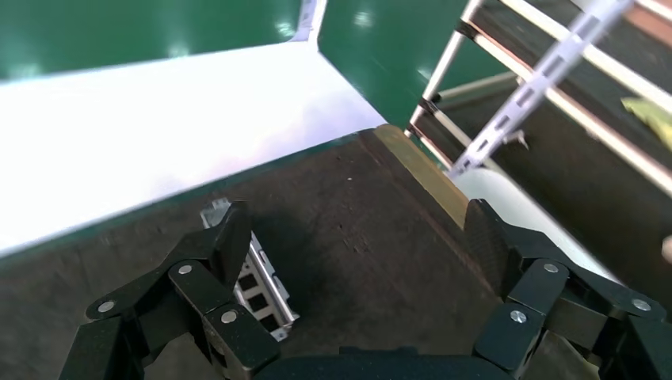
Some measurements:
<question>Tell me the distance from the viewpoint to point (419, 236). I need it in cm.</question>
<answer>I'd say 38.5 centimeters.</answer>
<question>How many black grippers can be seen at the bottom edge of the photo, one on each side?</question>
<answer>Two gripper fingers.</answer>
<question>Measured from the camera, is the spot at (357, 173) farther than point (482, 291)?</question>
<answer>yes</answer>
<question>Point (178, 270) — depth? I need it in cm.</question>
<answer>I'd say 10.6 centimeters.</answer>
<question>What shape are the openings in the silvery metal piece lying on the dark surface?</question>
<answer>The openings are roughly rectangular.</answer>
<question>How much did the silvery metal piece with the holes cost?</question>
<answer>The photo doesn't show what the metal piece cost, so I can't tell.</answer>
